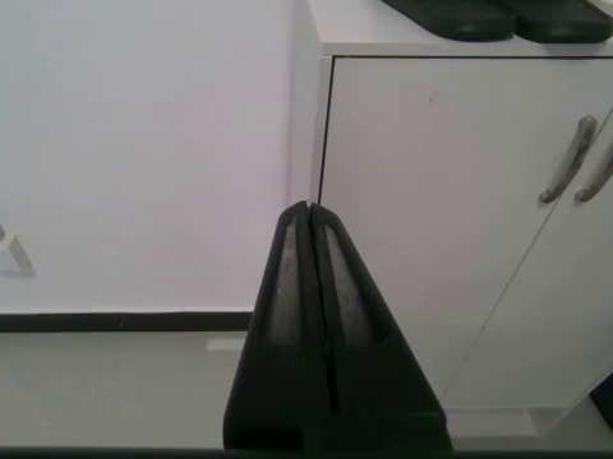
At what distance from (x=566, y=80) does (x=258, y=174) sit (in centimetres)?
37.7

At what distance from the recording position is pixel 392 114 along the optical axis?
28.6 centimetres

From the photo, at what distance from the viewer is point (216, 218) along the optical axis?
62.3 cm

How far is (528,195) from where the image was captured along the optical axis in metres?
0.352

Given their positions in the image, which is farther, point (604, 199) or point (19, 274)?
point (19, 274)

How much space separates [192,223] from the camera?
627mm

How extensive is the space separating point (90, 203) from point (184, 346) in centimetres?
32.5

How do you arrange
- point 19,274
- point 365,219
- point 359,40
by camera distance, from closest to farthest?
point 359,40
point 365,219
point 19,274

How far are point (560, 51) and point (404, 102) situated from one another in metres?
0.099

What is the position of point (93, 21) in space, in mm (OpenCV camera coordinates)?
(-234, -229, 440)

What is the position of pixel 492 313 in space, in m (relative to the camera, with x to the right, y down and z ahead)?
(0.198, 0.090, 0.461)

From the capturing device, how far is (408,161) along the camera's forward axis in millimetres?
313

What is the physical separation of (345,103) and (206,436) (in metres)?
0.602

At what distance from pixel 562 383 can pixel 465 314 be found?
25.1cm

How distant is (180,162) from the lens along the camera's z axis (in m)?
0.557

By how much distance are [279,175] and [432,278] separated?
0.872 ft

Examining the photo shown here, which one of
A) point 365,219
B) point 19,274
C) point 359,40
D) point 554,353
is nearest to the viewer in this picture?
point 359,40

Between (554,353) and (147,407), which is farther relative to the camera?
(147,407)

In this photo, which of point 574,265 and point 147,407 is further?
point 147,407

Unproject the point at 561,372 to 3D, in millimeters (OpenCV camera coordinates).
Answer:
(333, 189, 567)

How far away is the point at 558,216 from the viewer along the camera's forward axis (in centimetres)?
37.2

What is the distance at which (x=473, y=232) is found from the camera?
0.373 m

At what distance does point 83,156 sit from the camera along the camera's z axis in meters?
0.537
